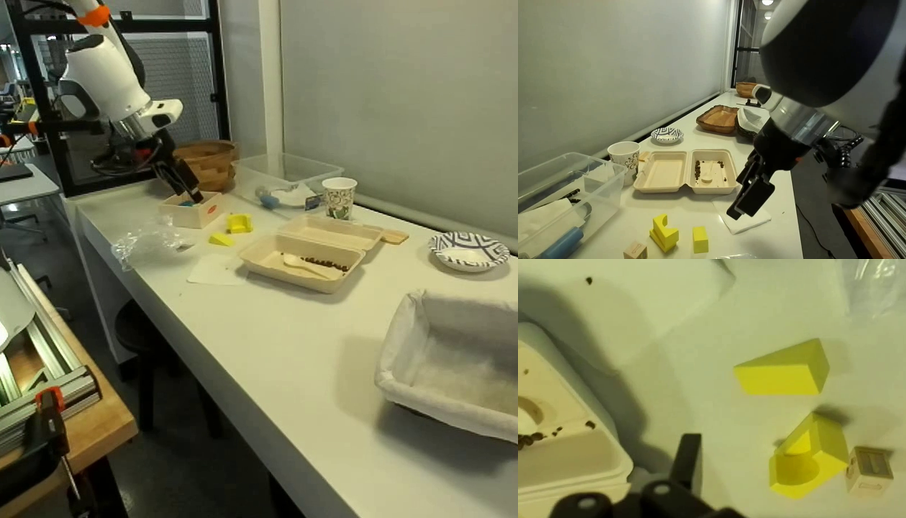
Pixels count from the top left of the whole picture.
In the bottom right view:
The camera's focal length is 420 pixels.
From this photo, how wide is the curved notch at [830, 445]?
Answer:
5.0 cm.
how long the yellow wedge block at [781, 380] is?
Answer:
6.5 cm.
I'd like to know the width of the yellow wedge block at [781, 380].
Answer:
3.3 cm.
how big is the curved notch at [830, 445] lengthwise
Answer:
7.4 cm.
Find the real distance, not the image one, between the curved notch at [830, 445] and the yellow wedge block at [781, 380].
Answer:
6.4 cm.
